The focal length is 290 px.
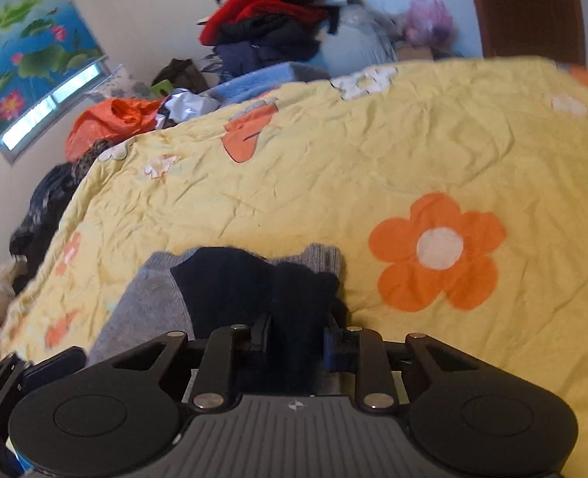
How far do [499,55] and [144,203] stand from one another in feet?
7.107

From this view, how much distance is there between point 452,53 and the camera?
4.550 ft

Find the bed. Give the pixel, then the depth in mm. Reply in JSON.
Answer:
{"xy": [376, 151], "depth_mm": 266}

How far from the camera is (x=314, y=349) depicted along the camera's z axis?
11.4 cm

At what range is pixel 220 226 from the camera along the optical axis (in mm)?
287

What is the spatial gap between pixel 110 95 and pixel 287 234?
2.152 meters

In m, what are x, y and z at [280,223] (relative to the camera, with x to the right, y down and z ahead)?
(-0.012, -0.014, 0.256)

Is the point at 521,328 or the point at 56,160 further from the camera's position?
the point at 56,160

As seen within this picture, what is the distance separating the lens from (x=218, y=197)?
321 millimetres

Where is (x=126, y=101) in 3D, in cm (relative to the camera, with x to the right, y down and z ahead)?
(-54.4, -45.3, 75.4)

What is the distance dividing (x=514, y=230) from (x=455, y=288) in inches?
2.54

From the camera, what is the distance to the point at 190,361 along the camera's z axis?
0.083 m

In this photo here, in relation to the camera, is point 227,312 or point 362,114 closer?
point 227,312

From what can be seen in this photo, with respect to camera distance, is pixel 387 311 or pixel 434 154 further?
pixel 434 154

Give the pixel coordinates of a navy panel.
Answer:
(236, 283)

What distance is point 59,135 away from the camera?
149.2 centimetres

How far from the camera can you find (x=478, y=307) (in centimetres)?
13.8

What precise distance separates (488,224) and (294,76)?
0.587 metres

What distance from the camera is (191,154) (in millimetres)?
420
